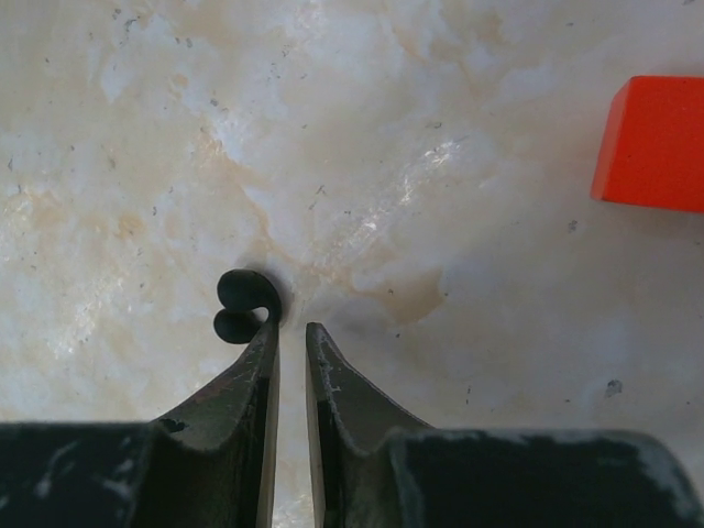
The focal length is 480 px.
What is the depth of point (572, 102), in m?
0.118
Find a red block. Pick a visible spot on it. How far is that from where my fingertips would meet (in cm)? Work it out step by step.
Where the fingertips would meet: at (293, 333), depth ≈ 14.9 cm
Red block: at (685, 149), depth ≈ 9.0 cm
Forward = object depth − fingertip depth = 9.0 − 14.9 = -5.9 cm
Right of the fingertips ≈ 7.7 cm
Down from the fingertips ≈ -4.3 cm
Straight-line distance = √(forward² + right² + down²) = √((-5.9)² + 7.7² + (-4.3)²) = 10.6 cm
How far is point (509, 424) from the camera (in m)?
0.138
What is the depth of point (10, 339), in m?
0.231
